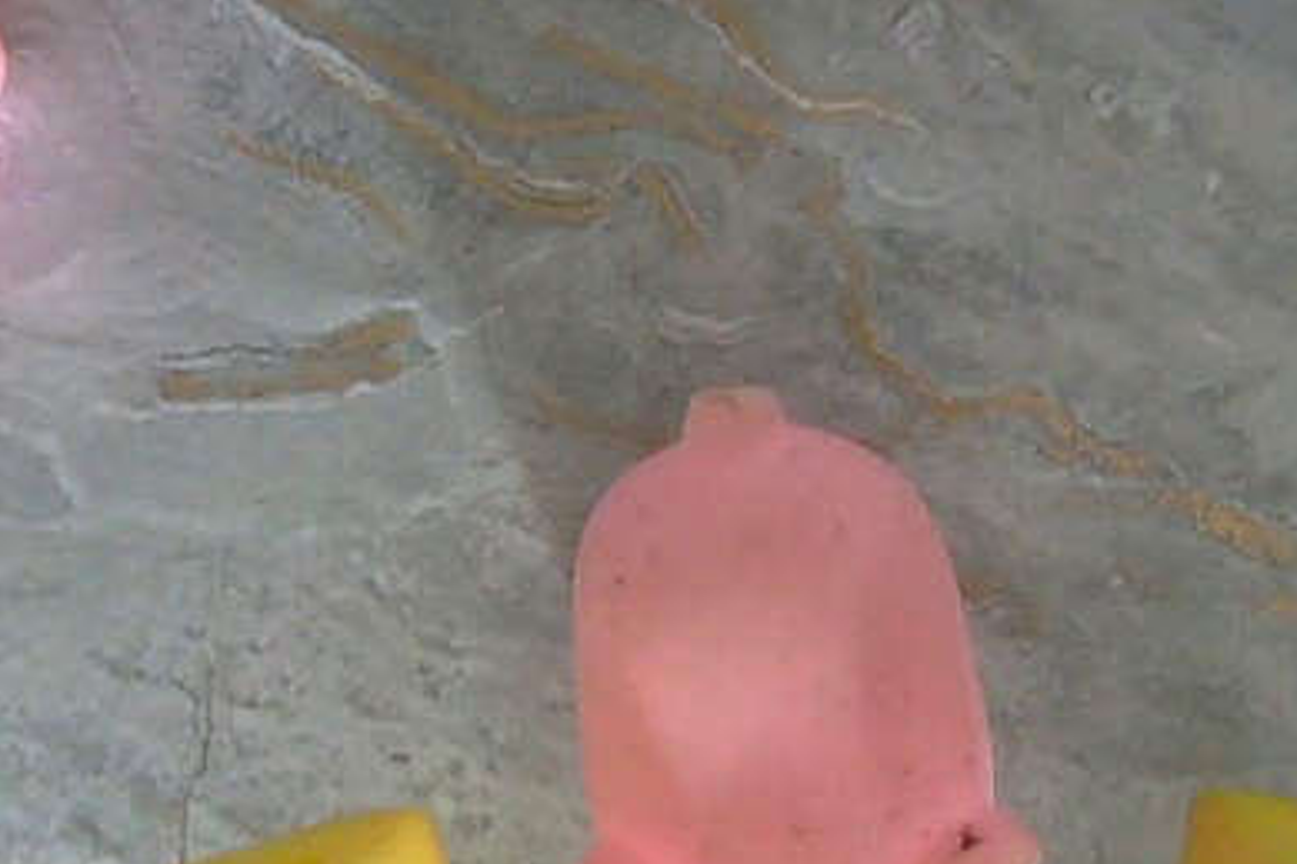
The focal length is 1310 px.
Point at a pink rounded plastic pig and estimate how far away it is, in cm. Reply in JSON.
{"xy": [781, 688], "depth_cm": 8.9}
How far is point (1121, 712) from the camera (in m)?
0.114
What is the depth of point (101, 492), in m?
0.115
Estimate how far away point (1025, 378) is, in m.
0.114
